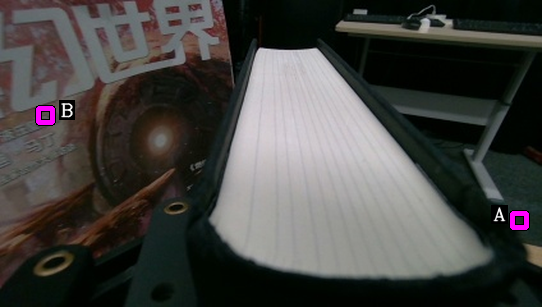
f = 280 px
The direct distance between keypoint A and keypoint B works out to 178.5cm.
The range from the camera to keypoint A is 131.4cm.
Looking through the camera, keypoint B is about 13.7cm away.
